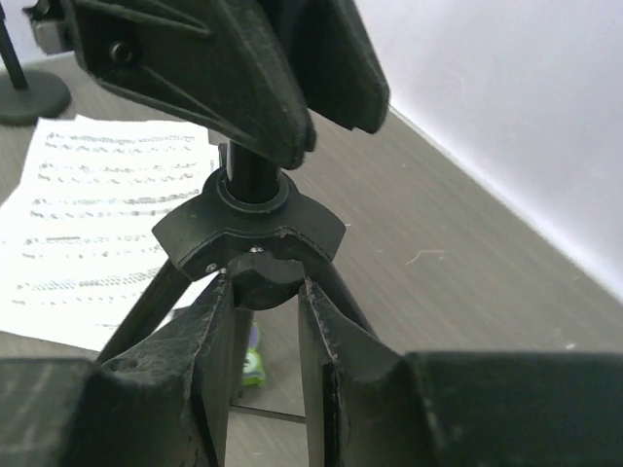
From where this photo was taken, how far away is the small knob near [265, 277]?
13.3 cm

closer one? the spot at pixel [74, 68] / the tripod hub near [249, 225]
the tripod hub near [249, 225]

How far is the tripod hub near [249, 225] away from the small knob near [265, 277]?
2.1 cm

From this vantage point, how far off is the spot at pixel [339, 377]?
6.6 cm

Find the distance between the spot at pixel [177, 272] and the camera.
15.3 cm

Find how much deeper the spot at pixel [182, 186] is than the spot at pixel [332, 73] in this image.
36.9 cm

